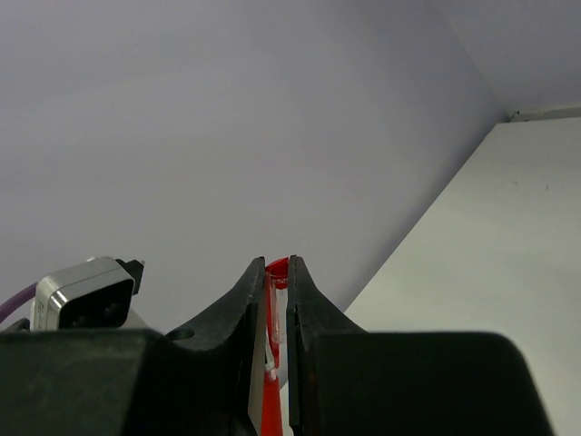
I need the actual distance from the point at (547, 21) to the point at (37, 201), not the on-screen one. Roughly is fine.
~75 centimetres
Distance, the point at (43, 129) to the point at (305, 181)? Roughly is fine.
Around 38 centimetres, point to point.
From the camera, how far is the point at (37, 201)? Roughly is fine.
Around 48 centimetres.
